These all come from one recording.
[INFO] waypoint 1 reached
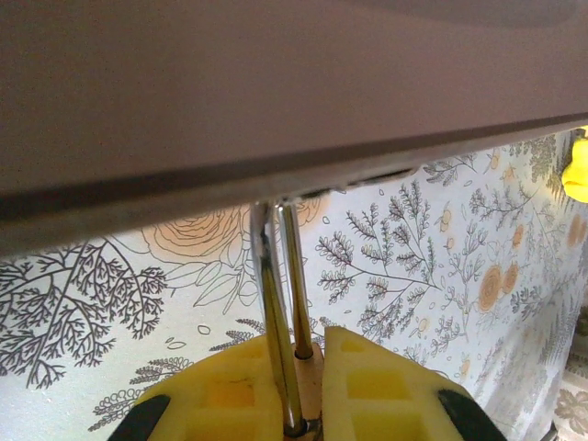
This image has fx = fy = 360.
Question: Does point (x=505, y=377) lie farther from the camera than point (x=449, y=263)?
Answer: yes

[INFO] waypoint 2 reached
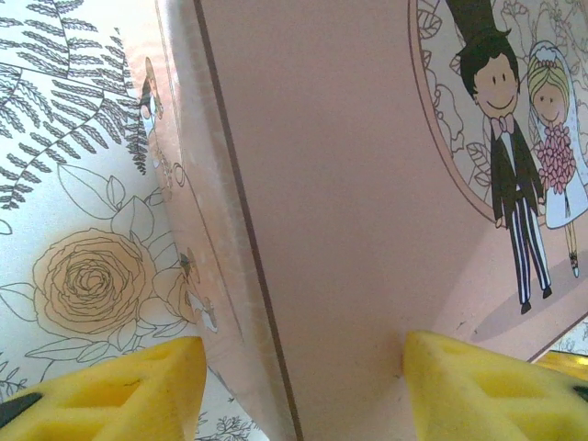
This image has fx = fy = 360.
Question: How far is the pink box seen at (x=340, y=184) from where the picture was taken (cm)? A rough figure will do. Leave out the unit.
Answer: 8

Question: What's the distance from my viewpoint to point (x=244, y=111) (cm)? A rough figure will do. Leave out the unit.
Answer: 7

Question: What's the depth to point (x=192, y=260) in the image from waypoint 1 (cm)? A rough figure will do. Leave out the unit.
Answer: 12

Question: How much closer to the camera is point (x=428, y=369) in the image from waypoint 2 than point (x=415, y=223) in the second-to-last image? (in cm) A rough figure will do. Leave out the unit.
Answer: 12

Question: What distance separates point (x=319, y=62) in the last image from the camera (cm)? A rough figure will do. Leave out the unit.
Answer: 8

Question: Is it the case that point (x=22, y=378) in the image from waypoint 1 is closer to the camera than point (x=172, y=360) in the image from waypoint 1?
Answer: yes

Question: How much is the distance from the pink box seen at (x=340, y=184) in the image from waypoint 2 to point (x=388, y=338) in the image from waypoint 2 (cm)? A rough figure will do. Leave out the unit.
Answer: 4

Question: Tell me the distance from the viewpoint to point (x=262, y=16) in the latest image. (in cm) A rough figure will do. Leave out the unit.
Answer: 7

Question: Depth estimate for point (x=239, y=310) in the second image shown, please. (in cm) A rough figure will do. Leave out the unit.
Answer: 8

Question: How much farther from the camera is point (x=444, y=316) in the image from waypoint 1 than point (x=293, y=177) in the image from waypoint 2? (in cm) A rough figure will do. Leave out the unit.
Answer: 16

